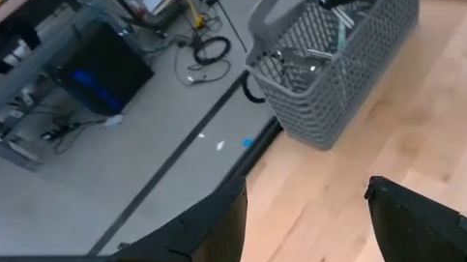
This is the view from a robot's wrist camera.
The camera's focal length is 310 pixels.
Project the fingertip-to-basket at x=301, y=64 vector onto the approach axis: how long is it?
35.2 centimetres

